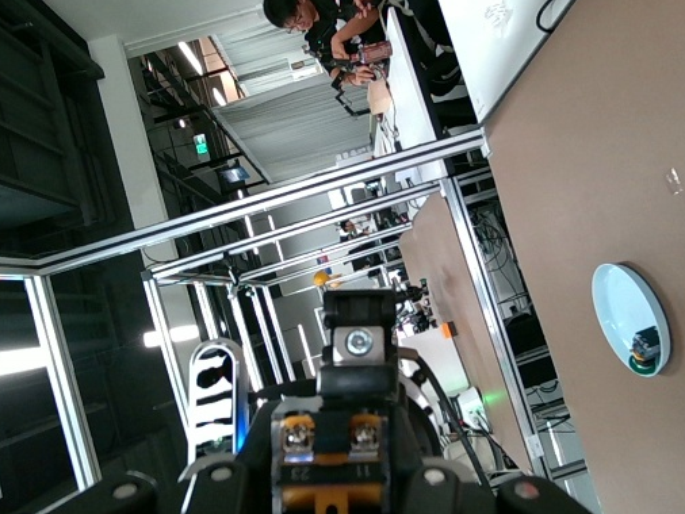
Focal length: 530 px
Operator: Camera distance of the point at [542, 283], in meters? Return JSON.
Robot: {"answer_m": 1.190}
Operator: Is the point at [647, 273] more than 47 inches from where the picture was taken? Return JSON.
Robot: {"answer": false}
